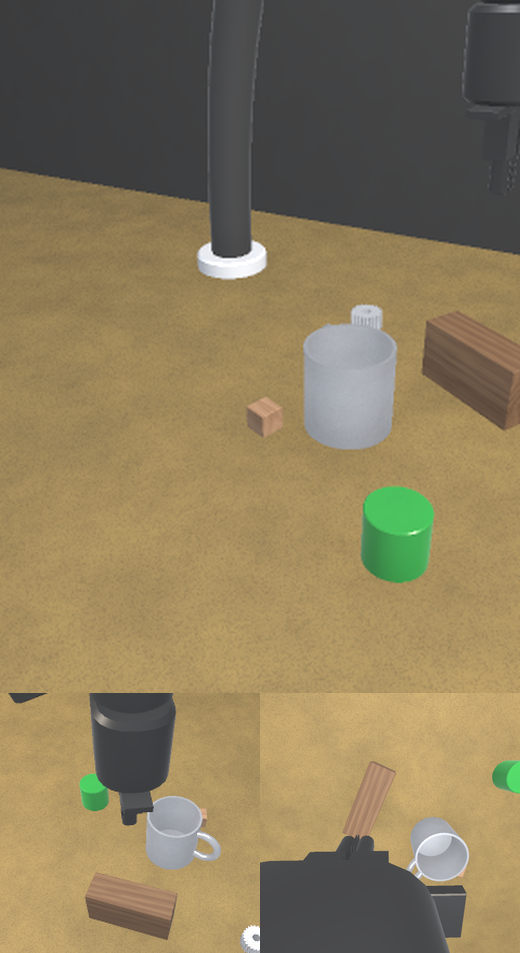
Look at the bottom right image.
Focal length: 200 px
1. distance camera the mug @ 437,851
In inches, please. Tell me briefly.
The estimated depth of the mug @ 437,851 from the camera is 14.0 in.
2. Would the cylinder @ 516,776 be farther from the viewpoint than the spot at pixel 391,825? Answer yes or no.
No.
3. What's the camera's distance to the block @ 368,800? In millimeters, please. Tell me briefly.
The block @ 368,800 has a depth from the camera of 274 mm.
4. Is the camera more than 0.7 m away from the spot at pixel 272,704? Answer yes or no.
No.
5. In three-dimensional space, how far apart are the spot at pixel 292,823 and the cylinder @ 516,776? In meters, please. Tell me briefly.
The spot at pixel 292,823 and the cylinder @ 516,776 are 0.361 m apart.
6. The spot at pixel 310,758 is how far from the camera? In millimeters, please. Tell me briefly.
The distance between the lens and the spot at pixel 310,758 is 315 mm.
